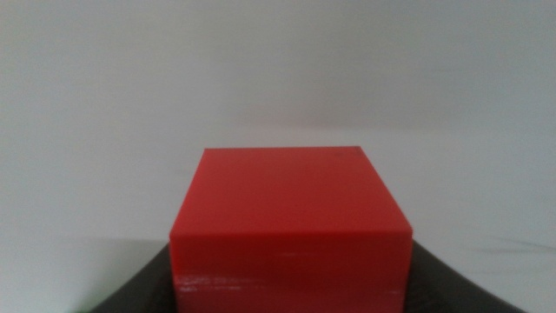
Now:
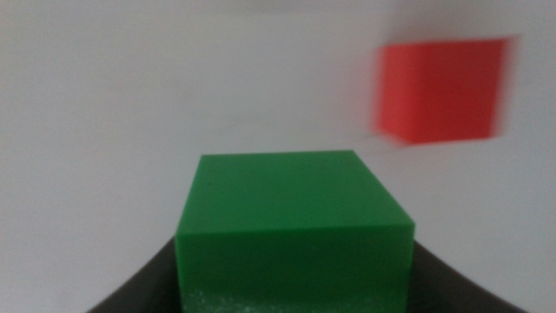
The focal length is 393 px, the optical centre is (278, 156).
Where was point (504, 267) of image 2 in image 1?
out of view
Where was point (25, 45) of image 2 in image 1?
[98, 115]
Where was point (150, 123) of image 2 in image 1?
hidden
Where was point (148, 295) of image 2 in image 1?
on the gripper
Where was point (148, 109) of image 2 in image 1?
hidden
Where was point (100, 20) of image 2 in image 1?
[190, 92]
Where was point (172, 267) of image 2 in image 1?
on the gripper
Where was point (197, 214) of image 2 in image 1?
on the gripper
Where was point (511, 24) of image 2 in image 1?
out of view
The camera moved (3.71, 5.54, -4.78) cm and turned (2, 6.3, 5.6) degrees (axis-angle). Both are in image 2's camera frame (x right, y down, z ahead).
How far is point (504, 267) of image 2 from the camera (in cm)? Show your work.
Same point in image 1: out of view, so can't triangulate
Depth: about 27.8 cm
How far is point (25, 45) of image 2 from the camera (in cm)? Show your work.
Same point in image 1: (98, 115)
Lens distortion: small
Without the rotation = (98, 115) rotated by (-2, -6.3, -5.6) degrees = (41, 148)
Disparity in y = 148 - 45 = 103 px
Pixels from centre = 148 - 156 = -8 px
Depth = (focal length * move down - pixels from centre * move ahead) / disparity = (393 * 5.54 - (-8) * (-4.78)) / 103 = (2177.22 - 38.24) / 103 = 2138.98 / 103 = 20.8 cm
